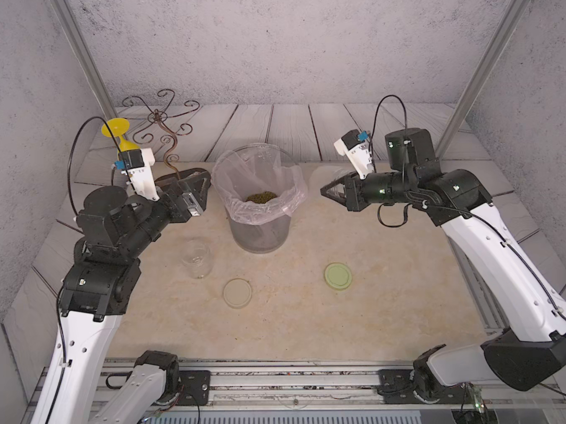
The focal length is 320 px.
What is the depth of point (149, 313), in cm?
86.6
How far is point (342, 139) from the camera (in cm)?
60.4
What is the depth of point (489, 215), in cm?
45.1
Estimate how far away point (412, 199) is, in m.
0.501
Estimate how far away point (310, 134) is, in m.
1.176
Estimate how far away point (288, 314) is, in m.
0.863
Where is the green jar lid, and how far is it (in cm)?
(337, 275), 92.6 cm
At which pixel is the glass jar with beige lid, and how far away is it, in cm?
(198, 263), 86.7 cm
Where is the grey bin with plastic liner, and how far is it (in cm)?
(241, 171), 93.2 cm
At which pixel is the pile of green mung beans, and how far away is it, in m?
(266, 196), 1.028 m
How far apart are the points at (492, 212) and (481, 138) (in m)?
0.689
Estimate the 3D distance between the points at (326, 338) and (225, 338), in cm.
26.4
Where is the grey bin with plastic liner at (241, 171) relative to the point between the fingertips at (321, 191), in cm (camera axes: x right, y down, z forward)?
-19.2, -5.4, 26.4
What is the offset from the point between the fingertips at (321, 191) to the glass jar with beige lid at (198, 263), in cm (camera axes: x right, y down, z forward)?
-30.5, 20.1, 19.8
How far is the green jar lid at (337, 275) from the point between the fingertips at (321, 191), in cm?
37.0
